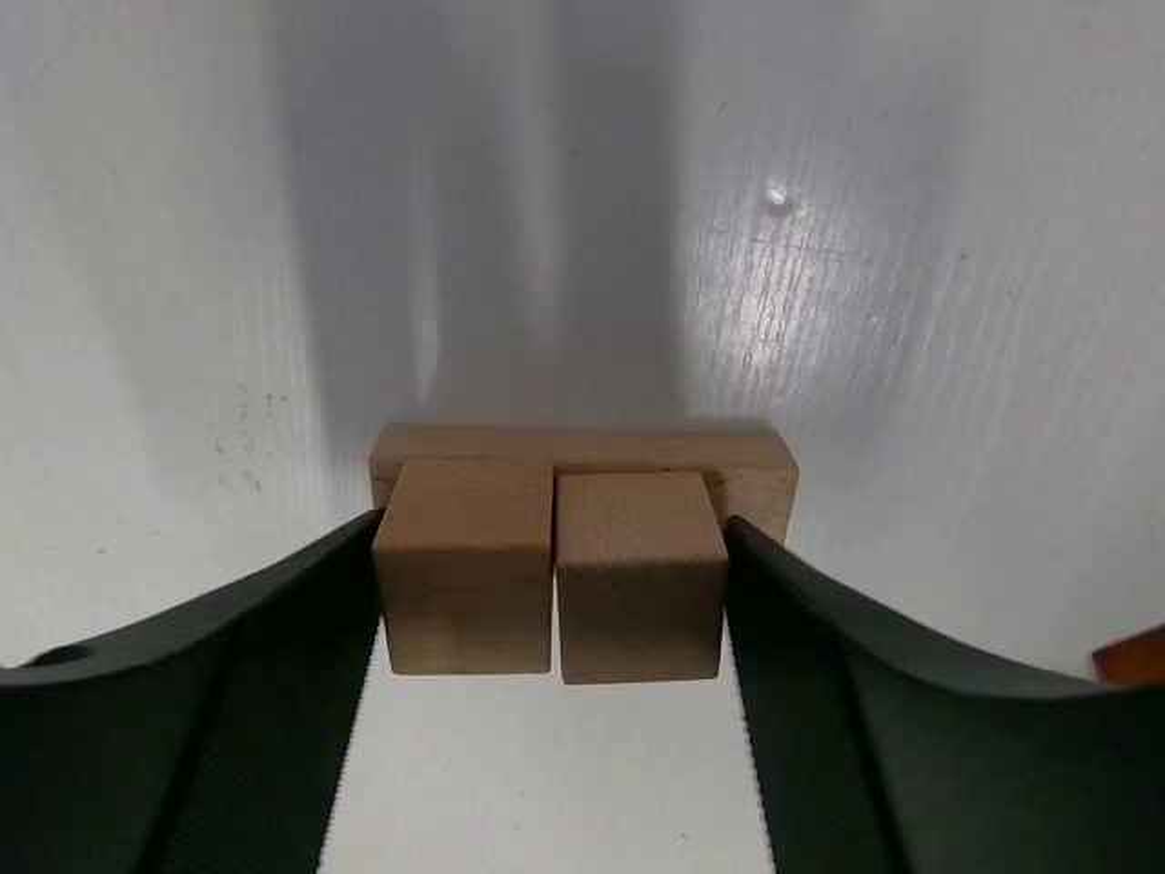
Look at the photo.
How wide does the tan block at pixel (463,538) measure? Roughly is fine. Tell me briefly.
Approximately 29 mm.
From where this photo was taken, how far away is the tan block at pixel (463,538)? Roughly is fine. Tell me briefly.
About 122 mm.
